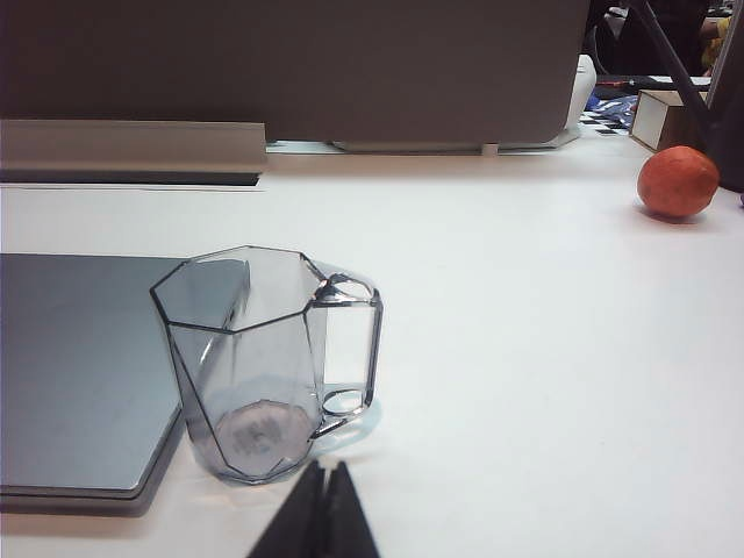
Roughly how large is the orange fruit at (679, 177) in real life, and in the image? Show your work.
Real span ≈ 7.6 cm
Opposite edges: (661, 214), (694, 149)
Span in the image = √((694 - 661)² + (214 - 149)²) = 73 px
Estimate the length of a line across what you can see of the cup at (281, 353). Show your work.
Real span ≈ 11.4 cm
Opposite edges: (252, 246), (308, 452)
Span in the image = √((308 - 252)² + (452 - 246)²) = 213 px
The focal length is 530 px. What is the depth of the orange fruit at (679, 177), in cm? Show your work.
Distance from the camera = focal length · real span / span in the image = 530 · 7.6 / 73 = 55.2 cm
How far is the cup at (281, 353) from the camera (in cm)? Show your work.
Distance from the camera = focal length · real span / span in the image = 530 · 11.4 / 213 = 28.4 cm
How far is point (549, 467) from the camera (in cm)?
28.8
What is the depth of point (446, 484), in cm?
27.7
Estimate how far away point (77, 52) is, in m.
0.684
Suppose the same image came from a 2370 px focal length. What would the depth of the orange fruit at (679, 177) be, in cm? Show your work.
Distance from the camera = focal length · real span / span in the image = 2370 · 7.6 / 73 = 246.7 cm
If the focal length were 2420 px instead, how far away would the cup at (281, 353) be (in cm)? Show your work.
Distance from the camera = focal length · real span / span in the image = 2420 · 11.4 / 213 = 129.5 cm
